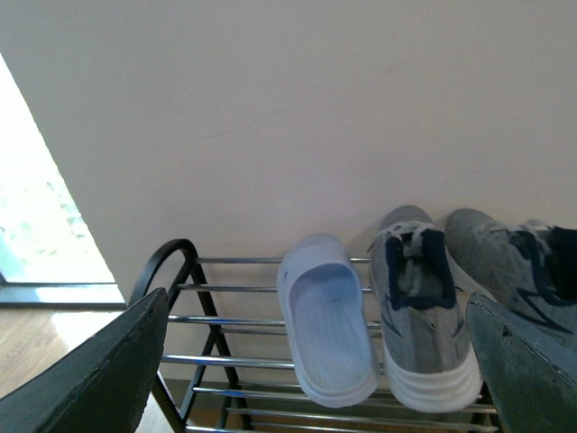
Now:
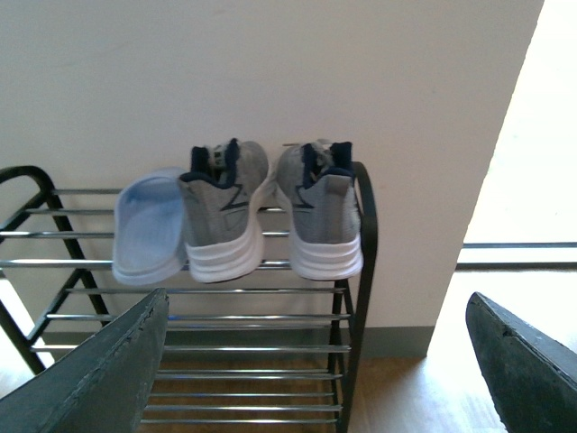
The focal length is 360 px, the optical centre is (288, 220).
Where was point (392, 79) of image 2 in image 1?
[506, 141]
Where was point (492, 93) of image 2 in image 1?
out of view
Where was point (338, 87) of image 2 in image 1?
[436, 153]
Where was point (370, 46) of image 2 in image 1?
[479, 105]
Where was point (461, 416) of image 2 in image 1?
out of view
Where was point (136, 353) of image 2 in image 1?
on the gripper
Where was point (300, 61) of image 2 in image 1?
[390, 128]
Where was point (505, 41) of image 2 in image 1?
out of view
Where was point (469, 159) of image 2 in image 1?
out of view
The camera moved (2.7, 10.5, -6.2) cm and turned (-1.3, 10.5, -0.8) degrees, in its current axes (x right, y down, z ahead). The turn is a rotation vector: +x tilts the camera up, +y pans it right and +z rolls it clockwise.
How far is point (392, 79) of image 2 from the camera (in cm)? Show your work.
Same point in image 1: (506, 141)
Lens distortion: small
Without the rotation = (506, 141) rotated by (1.3, -10.5, 0.8) degrees = (426, 142)
Disparity in y = 142 − 79 = 63 px
Pixels from centre = 142 − 220 = -78 px
Depth = (focal length × move down − pixels from centre × move ahead) ÷ disparity = (360 × 10.5 − (-78) × (-6.2)) ÷ 63 = (3780 − 483.6) ÷ 63 = 3296.4 ÷ 63 = 52.3 cm
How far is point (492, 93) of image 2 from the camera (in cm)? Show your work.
Same point in image 1: out of view, so can't triangulate
Depth ≈ 53.4 cm
